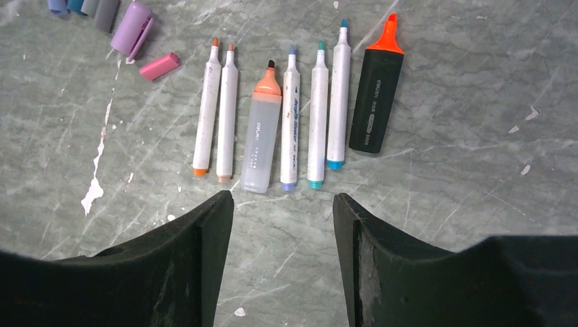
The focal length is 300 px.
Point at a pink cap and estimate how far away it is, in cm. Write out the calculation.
Position in the image: (165, 64)
Opposite edges: (142, 75), (178, 57)
Size in pixels = √((178 - 142)² + (75 - 57)²) = 40 px
Physical size ≈ 3.3 cm
Distance from the camera = focal length × physical size / size in pixels = 300 × 3.3 / 40 = 24.8 cm
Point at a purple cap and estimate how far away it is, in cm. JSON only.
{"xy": [137, 22], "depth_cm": 22.7}
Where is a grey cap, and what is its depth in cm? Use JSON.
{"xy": [103, 17], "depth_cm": 24.2}
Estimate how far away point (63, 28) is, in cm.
25.7
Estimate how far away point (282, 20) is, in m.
0.228
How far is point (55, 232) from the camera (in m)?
0.289
